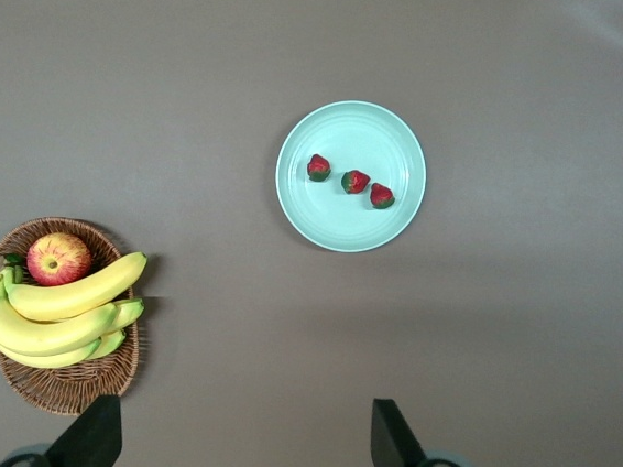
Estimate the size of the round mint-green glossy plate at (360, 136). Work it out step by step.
True size: about 19.8 cm
Edge pixels: (351, 100), (351, 251)
Size in pixels = 251 - 100 = 151 px
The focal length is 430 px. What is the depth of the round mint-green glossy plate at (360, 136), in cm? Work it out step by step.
Distance from the camera = focal length * true size / size in pixels = 430 * 19.8 / 151 = 56.4 cm
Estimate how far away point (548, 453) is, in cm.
62.7
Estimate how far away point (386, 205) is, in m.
0.575
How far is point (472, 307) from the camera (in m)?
0.606
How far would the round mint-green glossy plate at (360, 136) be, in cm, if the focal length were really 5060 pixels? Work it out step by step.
Distance from the camera = focal length * true size / size in pixels = 5060 * 19.8 / 151 = 663.5 cm
